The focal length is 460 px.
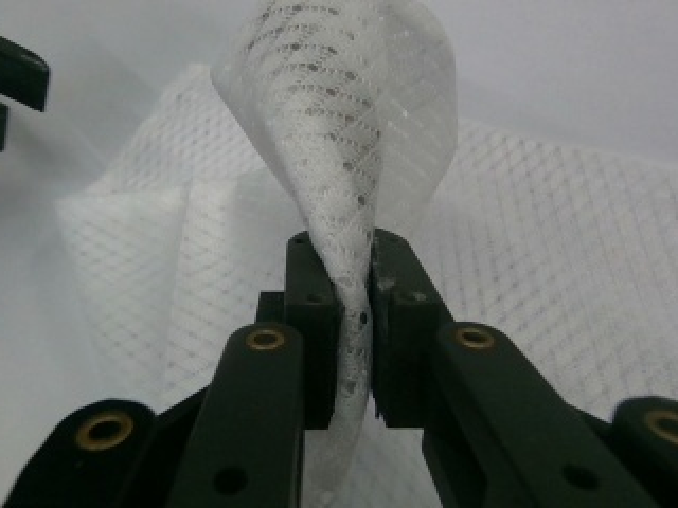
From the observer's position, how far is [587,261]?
0.543 ft

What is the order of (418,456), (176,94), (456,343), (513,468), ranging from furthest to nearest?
1. (176,94)
2. (418,456)
3. (456,343)
4. (513,468)

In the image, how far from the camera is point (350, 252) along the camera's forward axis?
0.299 ft

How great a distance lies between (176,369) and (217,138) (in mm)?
117

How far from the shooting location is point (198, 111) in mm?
243

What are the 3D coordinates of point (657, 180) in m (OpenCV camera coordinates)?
(0.117, -0.027, 0.174)

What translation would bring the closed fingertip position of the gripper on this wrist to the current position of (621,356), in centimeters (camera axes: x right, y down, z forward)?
(8.6, 2.6, 3.6)

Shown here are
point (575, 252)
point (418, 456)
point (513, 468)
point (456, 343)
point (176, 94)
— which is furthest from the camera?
point (176, 94)

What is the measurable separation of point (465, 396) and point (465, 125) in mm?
164

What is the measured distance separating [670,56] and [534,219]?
0.10 m

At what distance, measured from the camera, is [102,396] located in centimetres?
17.6

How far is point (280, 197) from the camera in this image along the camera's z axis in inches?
8.05

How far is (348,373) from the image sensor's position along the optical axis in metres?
0.09

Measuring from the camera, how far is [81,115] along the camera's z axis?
0.26m

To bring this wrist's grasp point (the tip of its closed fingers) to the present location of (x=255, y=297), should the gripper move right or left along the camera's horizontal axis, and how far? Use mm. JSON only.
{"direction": "left", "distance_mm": 37}

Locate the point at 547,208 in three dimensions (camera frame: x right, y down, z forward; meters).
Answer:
(0.079, -0.017, 0.178)

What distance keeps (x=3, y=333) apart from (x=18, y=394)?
34mm

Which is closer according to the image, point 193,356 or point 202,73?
point 193,356

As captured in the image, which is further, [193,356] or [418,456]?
[193,356]

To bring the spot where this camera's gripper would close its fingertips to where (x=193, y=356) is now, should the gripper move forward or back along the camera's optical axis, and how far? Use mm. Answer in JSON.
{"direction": "forward", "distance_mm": 64}

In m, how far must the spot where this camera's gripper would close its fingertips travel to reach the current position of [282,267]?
0.08

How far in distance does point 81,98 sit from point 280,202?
165 millimetres

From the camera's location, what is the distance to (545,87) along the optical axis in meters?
0.21

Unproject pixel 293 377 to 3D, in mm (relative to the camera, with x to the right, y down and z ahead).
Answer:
(-6, 17, 64)

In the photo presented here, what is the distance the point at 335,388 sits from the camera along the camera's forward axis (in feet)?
0.28

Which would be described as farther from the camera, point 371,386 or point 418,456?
point 418,456
